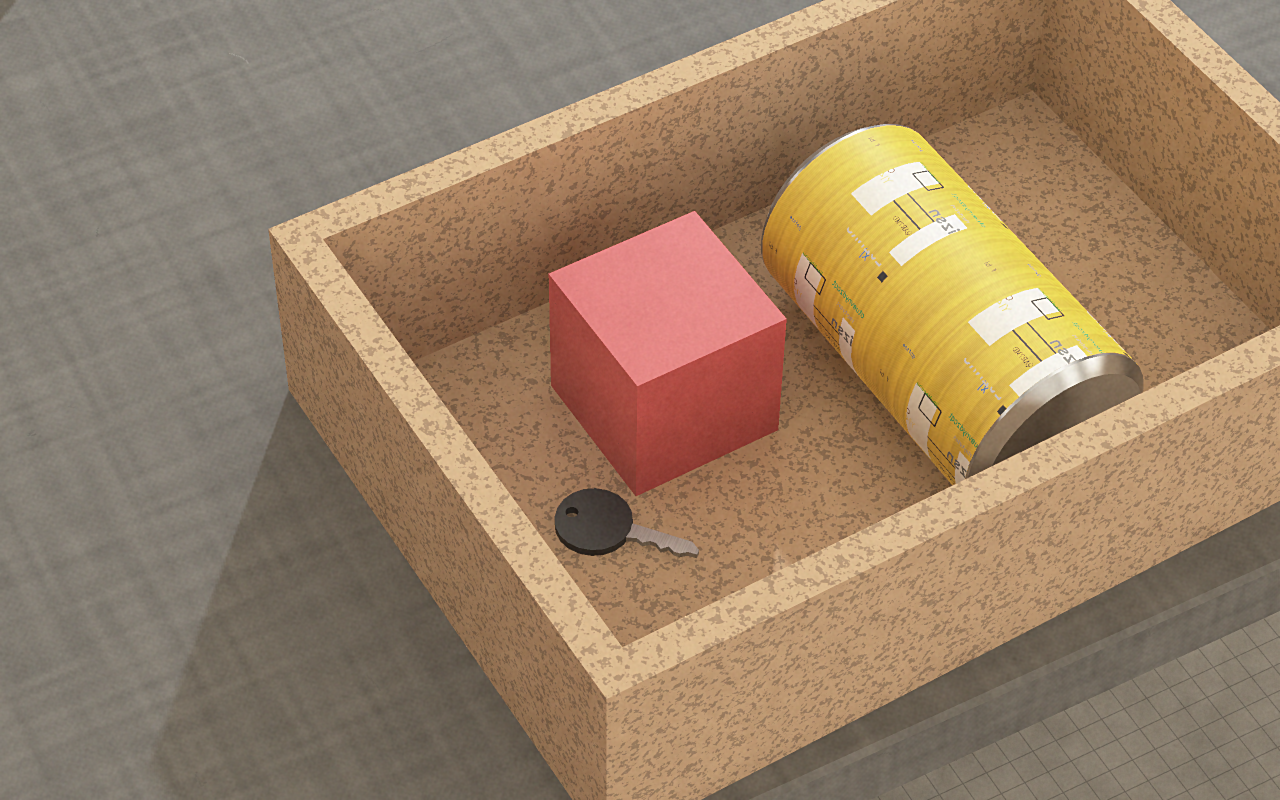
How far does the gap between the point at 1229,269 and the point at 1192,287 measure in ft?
0.045

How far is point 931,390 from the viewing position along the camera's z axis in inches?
34.05

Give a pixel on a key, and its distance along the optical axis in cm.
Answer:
(608, 526), 88.6 cm

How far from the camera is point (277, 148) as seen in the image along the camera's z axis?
100.0 centimetres

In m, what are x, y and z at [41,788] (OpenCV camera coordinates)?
(-0.173, 0.112, 0.830)

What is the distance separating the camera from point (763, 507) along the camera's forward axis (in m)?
0.896

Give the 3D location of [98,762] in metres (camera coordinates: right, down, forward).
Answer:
(-0.157, 0.105, 0.836)

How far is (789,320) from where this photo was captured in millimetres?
946

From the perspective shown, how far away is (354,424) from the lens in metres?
0.875

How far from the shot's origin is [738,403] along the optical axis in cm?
89.3

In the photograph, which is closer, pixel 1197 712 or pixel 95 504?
pixel 95 504

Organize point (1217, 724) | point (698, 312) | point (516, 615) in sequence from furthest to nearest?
point (1217, 724), point (698, 312), point (516, 615)

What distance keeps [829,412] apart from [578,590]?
0.164 metres

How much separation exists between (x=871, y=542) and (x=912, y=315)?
10.1cm

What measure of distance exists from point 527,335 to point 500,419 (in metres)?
0.037

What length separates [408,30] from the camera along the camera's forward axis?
1.040 m

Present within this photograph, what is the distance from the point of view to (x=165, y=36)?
1.036 m

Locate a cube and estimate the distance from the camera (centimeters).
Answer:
[666,352], 86.6 centimeters
